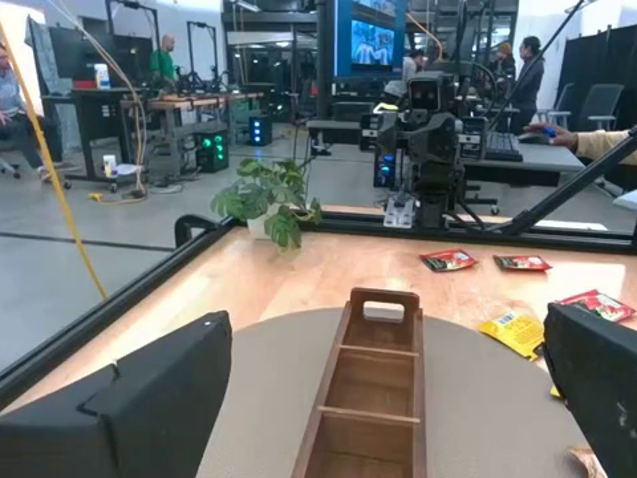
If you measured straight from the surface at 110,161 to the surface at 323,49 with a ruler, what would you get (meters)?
3.621 meters
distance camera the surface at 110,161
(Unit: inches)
165.5 inches
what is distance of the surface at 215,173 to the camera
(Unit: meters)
4.949 meters
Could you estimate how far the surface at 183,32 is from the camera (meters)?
4.686 meters
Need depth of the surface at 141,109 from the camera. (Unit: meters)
4.329 meters
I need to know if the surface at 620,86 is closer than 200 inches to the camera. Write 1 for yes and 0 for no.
1
